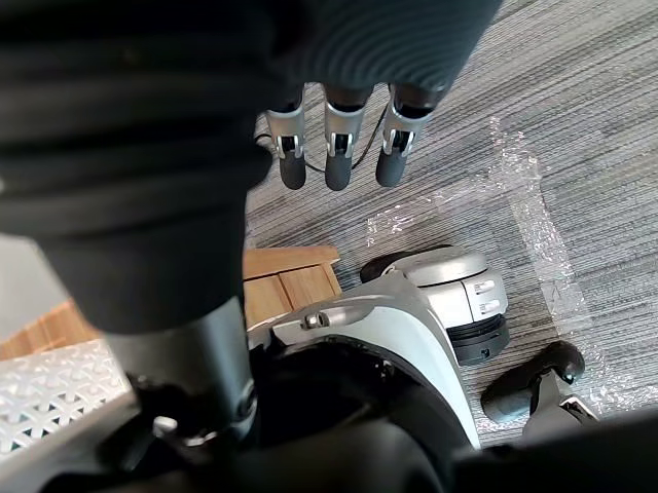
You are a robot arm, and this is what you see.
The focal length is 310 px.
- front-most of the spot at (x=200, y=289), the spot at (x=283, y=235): the spot at (x=200, y=289)
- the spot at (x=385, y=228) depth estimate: 695 mm
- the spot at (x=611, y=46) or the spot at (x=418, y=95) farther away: the spot at (x=611, y=46)
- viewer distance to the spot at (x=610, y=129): 544 mm
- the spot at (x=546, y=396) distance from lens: 482 mm
